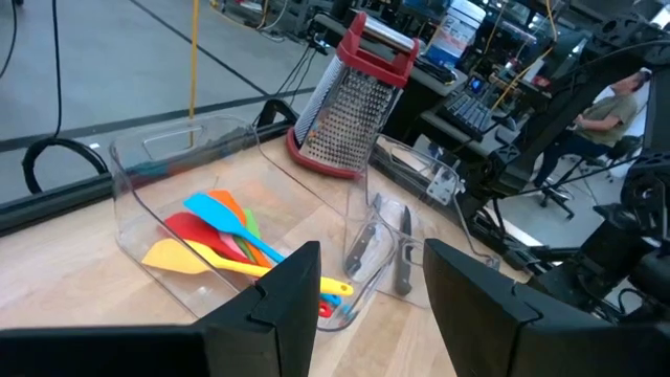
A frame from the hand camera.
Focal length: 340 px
**Question:** For point (34, 108) and point (441, 52), whose distance to the camera is larger?
Options: point (34, 108) | point (441, 52)
**Answer:** point (34, 108)

**Question:** How much distance lies between point (407, 318) and point (84, 124), point to point?
Options: 78.1 inches | 20.6 inches | 40.1 inches
**Answer:** 78.1 inches

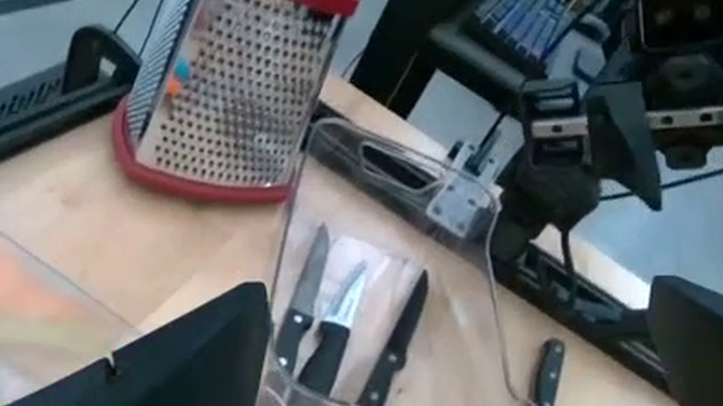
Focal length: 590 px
**Question:** For point (501, 294) and point (220, 185), whose distance to the camera is larger?
Options: point (501, 294) | point (220, 185)
**Answer:** point (501, 294)

**Question:** How much distance lies between point (28, 29) and point (497, 229), point to point?
Options: 40.9 inches | 76.9 inches | 144.8 inches
**Answer:** 76.9 inches

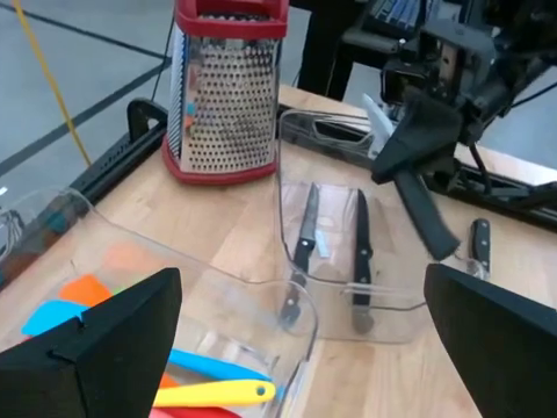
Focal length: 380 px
**Question:** For point (286, 122) and point (64, 81), whose distance to the camera is larger?
Options: point (64, 81) | point (286, 122)
**Answer:** point (64, 81)

**Question:** How much distance lies between point (537, 322) and point (286, 122), point to point?
Options: 21.3 inches | 35.2 inches | 12.9 inches | 58.2 inches
**Answer:** 21.3 inches

